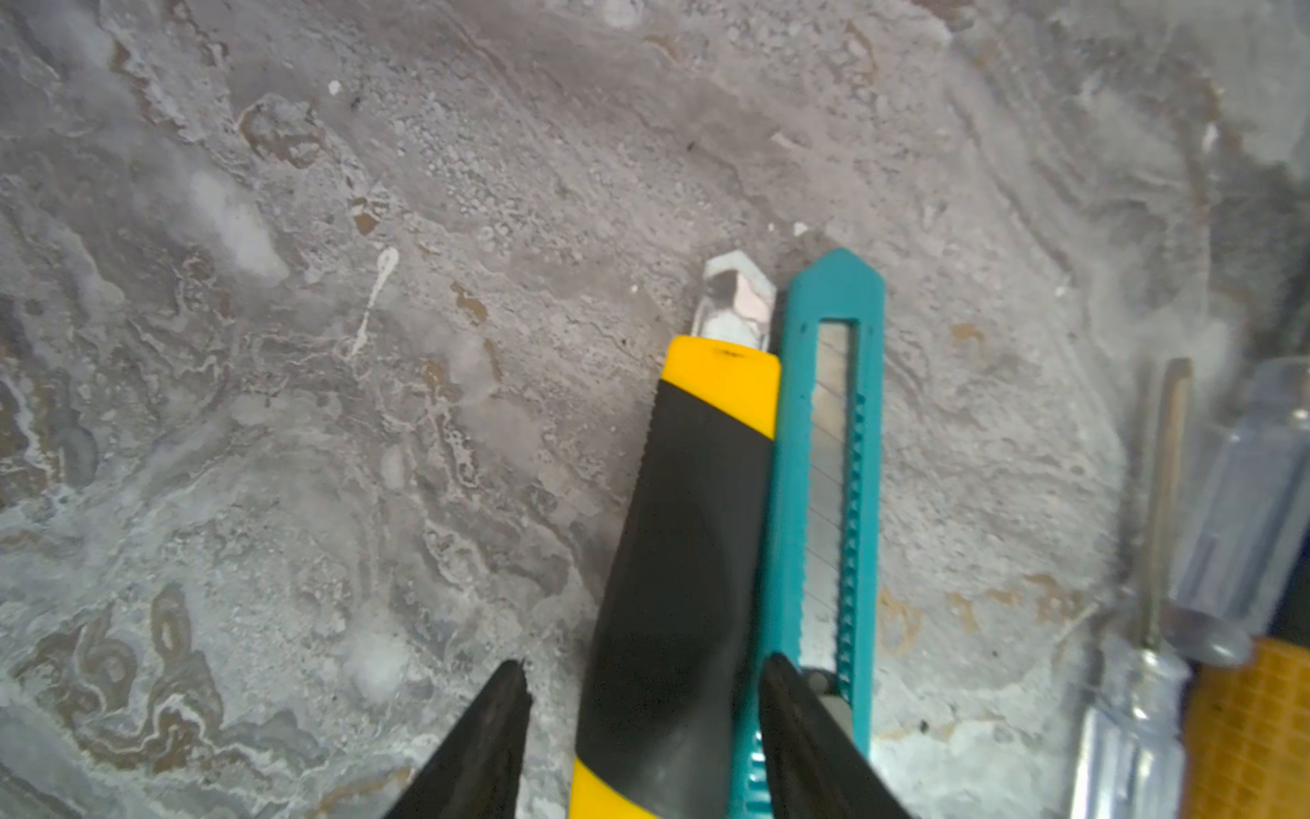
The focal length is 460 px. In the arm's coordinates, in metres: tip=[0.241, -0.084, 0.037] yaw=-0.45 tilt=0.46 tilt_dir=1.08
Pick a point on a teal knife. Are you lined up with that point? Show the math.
Teal knife: at (866, 497)
Where the gripper would land: (636, 657)
Error right in the picture ≈ 0.056 m
Error up in the picture ≈ 0.033 m
Picture right, in the arm's axes = (cos(yaw), sin(yaw)) = (cos(-0.45), sin(-0.45)) = (0.900, -0.435)
Picture up, in the arm's axes = (-sin(yaw), cos(yaw)) = (0.435, 0.900)
Move = error right * picture right + error up * picture up = 0.056 * (0.900, -0.435) + 0.033 * (0.435, 0.900) = (0.065, 0.005) m
Target = tip + move = (0.241, -0.084) + (0.065, 0.005) = (0.306, -0.079) m
Length of the move = sqrt(0.065^2 + 0.005^2) = 0.065 m
Lined up (within 0.02 m)? 0.065 >= 0.02, so no
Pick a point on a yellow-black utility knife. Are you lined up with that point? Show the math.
Yellow-black utility knife: at (679, 533)
Where the gripper would land: (636, 657)
Error right in the picture ≈ 0.011 m
Error up in the picture ≈ 0.026 m
Picture right, in the arm's axes = (cos(yaw), sin(yaw)) = (cos(-0.45), sin(-0.45)) = (0.900, -0.435)
Picture up, in the arm's axes = (-sin(yaw), cos(yaw)) = (0.435, 0.900)
Move = error right * picture right + error up * picture up = 0.011 * (0.900, -0.435) + 0.026 * (0.435, 0.900) = (0.021, 0.019) m
Target = tip + move = (0.241, -0.084) + (0.021, 0.019) = (0.262, -0.065) m
Length of the move = sqrt(0.021^2 + 0.019^2) = 0.028 m
Lined up (within 0.02 m)? 0.028 >= 0.02, so no
